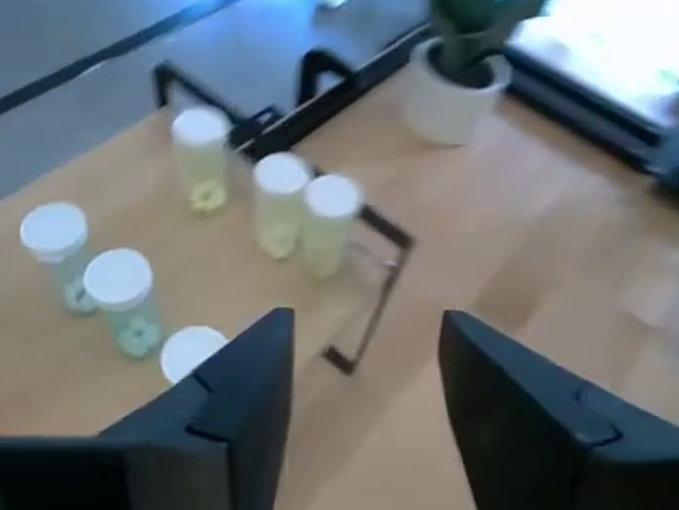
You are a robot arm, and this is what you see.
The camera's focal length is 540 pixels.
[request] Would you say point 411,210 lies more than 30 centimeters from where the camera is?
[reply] yes
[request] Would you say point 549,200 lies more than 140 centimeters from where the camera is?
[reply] no
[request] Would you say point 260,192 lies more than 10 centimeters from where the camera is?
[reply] yes
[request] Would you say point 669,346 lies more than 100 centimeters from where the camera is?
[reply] no
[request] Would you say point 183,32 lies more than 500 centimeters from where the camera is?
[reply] no
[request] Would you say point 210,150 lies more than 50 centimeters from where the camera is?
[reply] no
